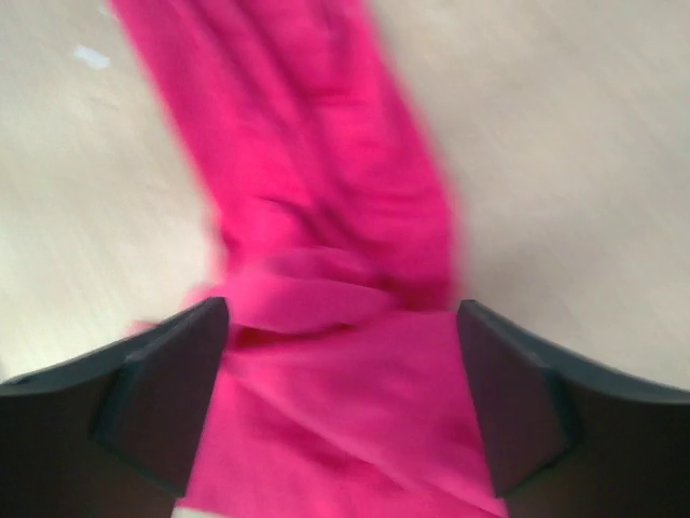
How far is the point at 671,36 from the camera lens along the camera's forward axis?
25.0 centimetres

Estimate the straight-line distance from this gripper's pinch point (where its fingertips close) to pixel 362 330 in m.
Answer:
0.107

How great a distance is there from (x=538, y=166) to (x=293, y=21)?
193 mm

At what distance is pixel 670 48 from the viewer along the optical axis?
0.249 metres

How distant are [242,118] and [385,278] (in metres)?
0.151

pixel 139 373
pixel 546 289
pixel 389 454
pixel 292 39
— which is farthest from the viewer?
pixel 292 39

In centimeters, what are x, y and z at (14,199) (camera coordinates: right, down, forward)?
(-30.4, -5.4, 38.2)

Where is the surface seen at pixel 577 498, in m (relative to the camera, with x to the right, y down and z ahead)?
(0.041, 0.043, 0.075)

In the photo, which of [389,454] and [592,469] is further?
[389,454]

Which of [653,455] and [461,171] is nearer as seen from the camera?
[653,455]

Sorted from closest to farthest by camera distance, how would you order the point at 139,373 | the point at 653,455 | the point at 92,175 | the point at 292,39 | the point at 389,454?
the point at 653,455 < the point at 139,373 < the point at 389,454 < the point at 292,39 < the point at 92,175

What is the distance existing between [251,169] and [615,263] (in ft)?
0.780

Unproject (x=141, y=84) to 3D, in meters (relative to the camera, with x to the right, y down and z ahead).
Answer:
(-0.173, -0.146, 0.353)

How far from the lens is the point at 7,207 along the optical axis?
0.383 m

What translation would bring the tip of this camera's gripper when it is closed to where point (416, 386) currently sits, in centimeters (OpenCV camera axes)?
(4.3, 5.6, 9.4)

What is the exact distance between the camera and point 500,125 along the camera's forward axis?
273mm

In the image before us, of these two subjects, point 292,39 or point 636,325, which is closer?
point 636,325

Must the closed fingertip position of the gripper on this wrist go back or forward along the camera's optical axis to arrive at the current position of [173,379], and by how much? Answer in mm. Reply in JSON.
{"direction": "back", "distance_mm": 45}

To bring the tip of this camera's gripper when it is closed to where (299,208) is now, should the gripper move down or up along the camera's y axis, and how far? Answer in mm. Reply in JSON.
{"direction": "up", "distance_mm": 51}

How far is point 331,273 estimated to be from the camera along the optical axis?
0.261 m

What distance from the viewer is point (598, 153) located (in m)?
0.256

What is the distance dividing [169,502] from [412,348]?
0.166 meters

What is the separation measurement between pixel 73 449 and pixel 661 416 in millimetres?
86

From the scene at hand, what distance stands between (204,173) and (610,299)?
0.930ft

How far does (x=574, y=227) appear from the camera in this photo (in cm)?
25.7

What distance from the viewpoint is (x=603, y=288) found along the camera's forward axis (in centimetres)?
25.0

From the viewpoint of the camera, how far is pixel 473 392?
0.424 ft
